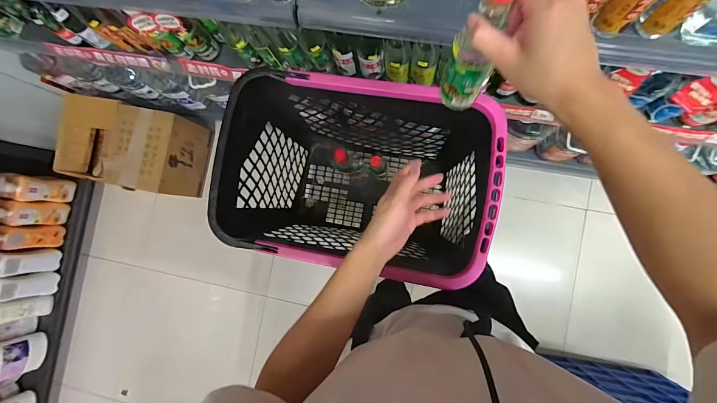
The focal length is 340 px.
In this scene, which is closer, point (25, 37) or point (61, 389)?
point (25, 37)

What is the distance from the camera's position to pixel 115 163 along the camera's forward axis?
1.210 metres

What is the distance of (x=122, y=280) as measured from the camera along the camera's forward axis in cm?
155.3

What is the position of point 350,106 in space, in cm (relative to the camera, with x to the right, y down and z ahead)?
(-1.9, -21.6, 76.9)

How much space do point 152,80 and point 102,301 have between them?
3.384 feet

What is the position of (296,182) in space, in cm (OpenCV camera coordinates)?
(-19.3, -5.8, 104.9)

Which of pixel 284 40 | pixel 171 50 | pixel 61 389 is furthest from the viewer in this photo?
pixel 61 389

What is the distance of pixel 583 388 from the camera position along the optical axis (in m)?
0.278

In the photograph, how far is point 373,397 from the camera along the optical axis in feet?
0.957

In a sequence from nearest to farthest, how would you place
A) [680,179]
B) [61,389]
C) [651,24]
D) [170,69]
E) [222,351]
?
[680,179]
[651,24]
[170,69]
[61,389]
[222,351]

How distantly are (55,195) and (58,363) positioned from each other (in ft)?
2.266

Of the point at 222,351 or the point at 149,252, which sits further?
the point at 222,351

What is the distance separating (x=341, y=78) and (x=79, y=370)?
5.768ft

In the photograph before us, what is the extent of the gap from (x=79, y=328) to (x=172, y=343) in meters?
0.503

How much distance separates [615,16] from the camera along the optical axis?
1.607ft

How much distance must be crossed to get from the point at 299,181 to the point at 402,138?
1.166ft

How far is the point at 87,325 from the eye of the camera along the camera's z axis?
4.811 feet

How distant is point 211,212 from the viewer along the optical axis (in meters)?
0.676

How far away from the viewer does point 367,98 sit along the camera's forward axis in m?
0.742

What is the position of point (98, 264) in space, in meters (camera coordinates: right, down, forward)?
(-1.124, 0.275, 1.464)

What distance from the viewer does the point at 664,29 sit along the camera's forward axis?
499 millimetres

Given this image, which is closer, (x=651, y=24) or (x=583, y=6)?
(x=583, y=6)

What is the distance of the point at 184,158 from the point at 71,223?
1.785 ft
